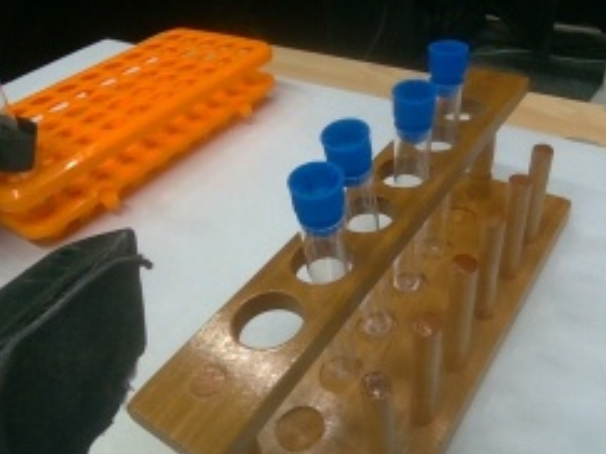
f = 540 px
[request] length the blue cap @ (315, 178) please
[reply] 2.1 cm
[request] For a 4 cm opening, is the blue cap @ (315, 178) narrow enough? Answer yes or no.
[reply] yes
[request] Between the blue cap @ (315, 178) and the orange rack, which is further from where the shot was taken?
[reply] the orange rack
